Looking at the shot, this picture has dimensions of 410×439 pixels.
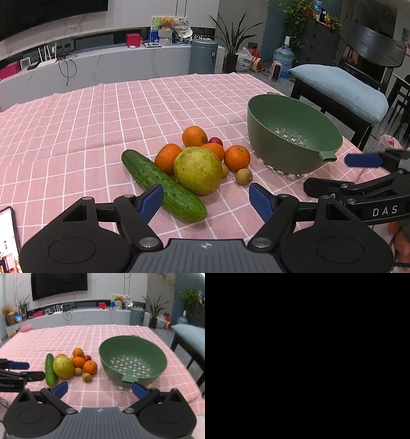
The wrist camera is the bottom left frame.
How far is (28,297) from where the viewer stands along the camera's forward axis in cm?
147.7

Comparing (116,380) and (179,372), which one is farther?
(179,372)

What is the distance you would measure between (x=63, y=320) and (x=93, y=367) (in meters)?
1.751

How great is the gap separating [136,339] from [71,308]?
1.911m

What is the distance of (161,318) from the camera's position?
1.793 m

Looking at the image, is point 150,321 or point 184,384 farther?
point 150,321

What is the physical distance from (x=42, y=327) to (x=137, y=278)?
2.215 m

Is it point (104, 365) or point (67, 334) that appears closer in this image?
point (104, 365)

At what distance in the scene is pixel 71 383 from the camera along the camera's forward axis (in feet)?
0.884

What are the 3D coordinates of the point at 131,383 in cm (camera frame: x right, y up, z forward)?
(5.5, -5.1, 17.5)

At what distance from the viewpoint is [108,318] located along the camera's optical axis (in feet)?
5.678

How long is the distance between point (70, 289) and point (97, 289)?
0.521 m

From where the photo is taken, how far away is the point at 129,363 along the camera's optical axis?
339 millimetres

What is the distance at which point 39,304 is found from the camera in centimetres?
166.2

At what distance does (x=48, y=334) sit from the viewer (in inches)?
23.06

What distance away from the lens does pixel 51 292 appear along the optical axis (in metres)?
1.479

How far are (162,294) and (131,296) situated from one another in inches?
29.73

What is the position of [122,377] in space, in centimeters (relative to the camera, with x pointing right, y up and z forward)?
(3.9, -4.3, 18.5)

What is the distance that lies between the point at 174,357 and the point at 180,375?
0.391 feet

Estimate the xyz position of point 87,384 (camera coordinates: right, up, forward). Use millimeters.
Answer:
(-42, -80, 270)

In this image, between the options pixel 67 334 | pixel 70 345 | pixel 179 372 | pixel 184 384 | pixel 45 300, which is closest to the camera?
pixel 184 384

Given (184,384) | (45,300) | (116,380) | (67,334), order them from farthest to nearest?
1. (45,300)
2. (67,334)
3. (184,384)
4. (116,380)

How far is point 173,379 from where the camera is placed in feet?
0.883
